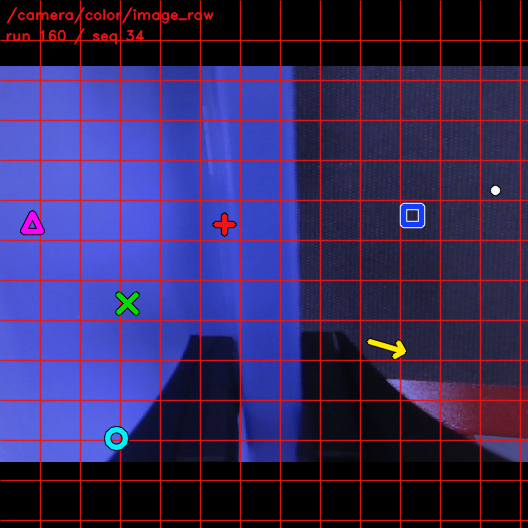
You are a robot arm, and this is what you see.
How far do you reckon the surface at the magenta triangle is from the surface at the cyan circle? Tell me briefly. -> About 0.089 m, straight-line.
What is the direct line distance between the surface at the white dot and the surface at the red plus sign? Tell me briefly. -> Best guess: 0.141 m.
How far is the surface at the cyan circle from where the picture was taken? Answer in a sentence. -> That's 0.162 m.
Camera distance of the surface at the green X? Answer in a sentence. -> It's 0.157 m away.
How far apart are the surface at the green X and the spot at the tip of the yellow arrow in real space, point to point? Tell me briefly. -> Approximately 0.139 m.
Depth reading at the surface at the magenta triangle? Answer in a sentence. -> It's 0.150 m away.
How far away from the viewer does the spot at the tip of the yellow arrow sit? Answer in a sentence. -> I'd say 0.211 m.
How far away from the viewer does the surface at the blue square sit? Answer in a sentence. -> It's 0.203 m away.
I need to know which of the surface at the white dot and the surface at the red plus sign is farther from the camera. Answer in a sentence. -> That would be the surface at the white dot.
